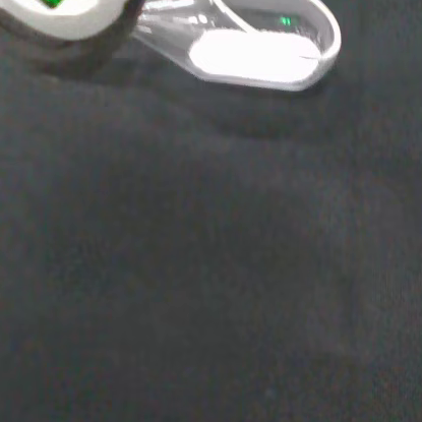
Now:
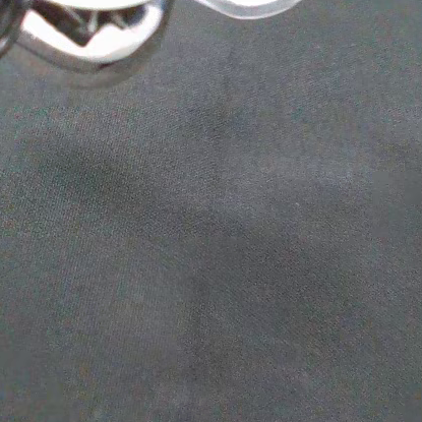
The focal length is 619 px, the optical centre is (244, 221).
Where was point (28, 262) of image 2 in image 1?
[199, 260]
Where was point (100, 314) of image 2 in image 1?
[264, 304]
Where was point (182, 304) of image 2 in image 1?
[337, 295]
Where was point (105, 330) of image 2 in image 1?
[269, 318]
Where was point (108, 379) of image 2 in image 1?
[276, 361]
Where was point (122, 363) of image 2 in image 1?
[287, 347]
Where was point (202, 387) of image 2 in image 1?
[363, 370]
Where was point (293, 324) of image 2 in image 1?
out of view
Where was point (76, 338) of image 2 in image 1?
[245, 325]
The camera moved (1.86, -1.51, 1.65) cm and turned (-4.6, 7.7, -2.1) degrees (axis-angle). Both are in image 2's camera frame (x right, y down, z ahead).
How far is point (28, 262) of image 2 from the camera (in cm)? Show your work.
In image 1: (199, 260)
Lens distortion: small
Without the rotation = (199, 260) rotated by (4.6, -7.7, 2.1) degrees = (114, 207)
Shift in x = 114 - 28 = 86 px
Pixels from centre = 114 - 244 = -130 px
Depth = (focal length * move right - pixels from centre * move ahead) / shift = (619 * 1.86 - (-130) * 1.65) / 86 = (1151.34 - (-214.5)) / 86 = 1365.84 / 86 = 15.9 cm
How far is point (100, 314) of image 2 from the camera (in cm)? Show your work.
In image 1: (264, 304)
Lens distortion: small
Without the rotation = (264, 304) rotated by (4.6, -7.7, 2.1) degrees = (179, 253)
Shift in x = 179 - 100 = 79 px
Pixels from centre = 179 - 244 = -65 px
Depth = (focal length * move right - pixels from centre * move ahead) / shift = (619 * 1.86 - (-65) * 1.65) / 79 = (1151.34 - (-107.25)) / 79 = 1258.59 / 79 = 15.9 cm
